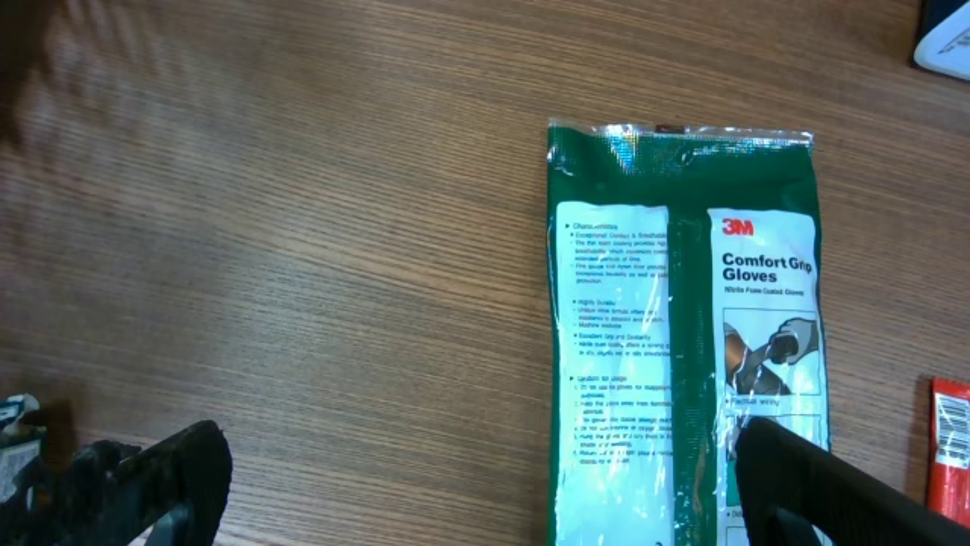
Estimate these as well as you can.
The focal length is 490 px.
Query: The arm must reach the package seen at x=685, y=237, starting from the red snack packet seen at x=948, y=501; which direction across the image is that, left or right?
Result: left
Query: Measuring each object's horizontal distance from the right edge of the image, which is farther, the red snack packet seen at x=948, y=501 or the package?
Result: the package
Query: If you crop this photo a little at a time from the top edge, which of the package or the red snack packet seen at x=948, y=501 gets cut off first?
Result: the package
